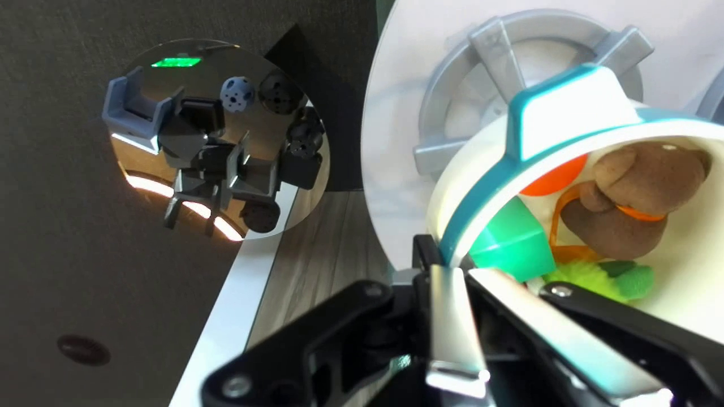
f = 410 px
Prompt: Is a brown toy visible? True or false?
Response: true

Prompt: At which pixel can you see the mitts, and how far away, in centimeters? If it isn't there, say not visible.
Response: not visible

